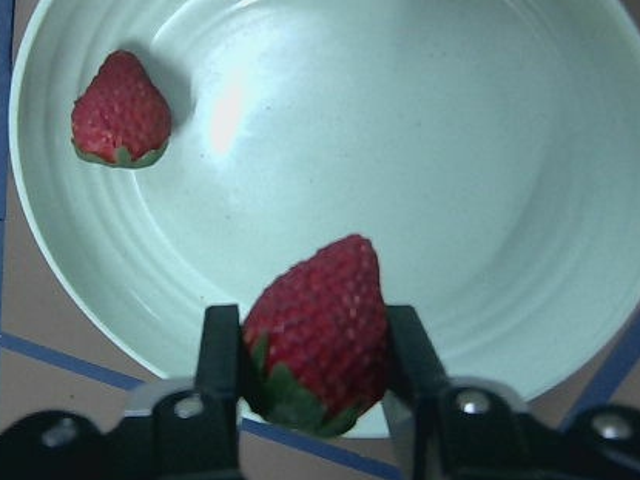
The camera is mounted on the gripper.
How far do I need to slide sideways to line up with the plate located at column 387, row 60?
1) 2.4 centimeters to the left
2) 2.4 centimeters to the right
2)

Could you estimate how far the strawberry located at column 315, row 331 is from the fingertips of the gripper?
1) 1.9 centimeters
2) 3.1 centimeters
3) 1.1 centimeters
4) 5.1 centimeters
2)

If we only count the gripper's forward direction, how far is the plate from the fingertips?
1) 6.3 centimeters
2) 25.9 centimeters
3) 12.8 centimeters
1)

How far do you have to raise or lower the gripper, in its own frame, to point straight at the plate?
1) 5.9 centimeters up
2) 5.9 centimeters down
1)

